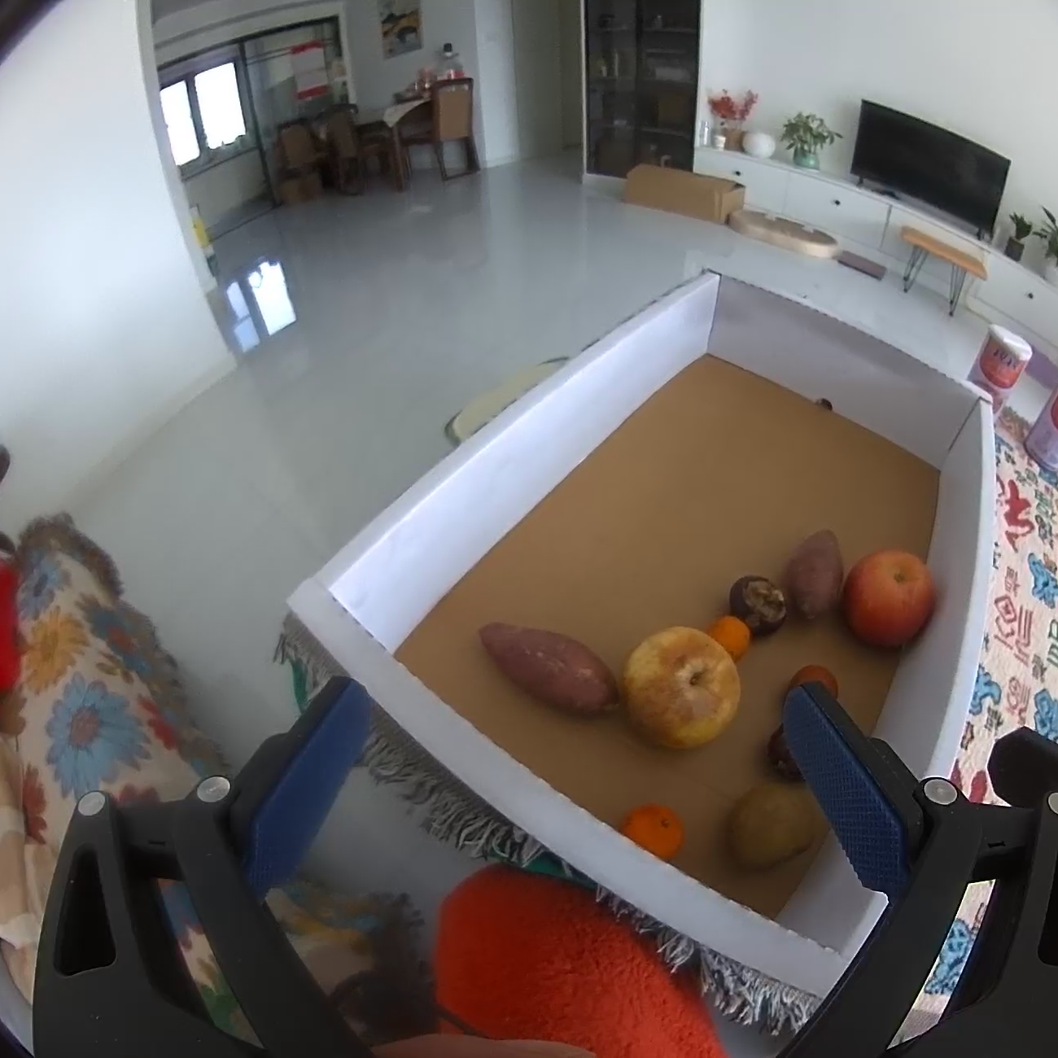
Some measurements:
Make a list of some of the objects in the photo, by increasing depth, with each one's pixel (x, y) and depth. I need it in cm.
- brown potato: [771, 824]; 21.2 cm
- small orange tangerine: [656, 828]; 22.2 cm
- yellow apple: [682, 688]; 24.3 cm
- white cardboard box: [365, 602]; 26.1 cm
- brown potato: [557, 670]; 26.7 cm
- red apple: [889, 596]; 27.4 cm
- small orange tangerine: [732, 633]; 28.6 cm
- brown potato: [813, 576]; 30.4 cm
- brown cardboard box: [708, 198]; 218.0 cm
- brown cardboard box: [292, 190]; 321.2 cm

